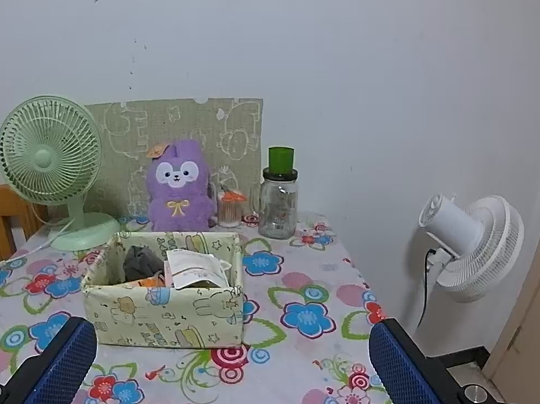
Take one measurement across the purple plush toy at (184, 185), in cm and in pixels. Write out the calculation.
Real span ~ 13.3 cm
Edges: (147, 188), (208, 184)
Span in the image = sqrt((208 - 147)**2 + (188 - 184)**2) = 61 px
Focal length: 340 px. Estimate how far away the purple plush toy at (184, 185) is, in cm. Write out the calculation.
Depth = focal length * real span / span in the image = 340 * 13.3 / 61 = 74.1 cm
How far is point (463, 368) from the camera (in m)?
1.149
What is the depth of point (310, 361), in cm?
39.6
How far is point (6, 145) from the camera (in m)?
0.526
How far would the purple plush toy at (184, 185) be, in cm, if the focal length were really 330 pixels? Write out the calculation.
Depth = focal length * real span / span in the image = 330 * 13.3 / 61 = 72.0 cm
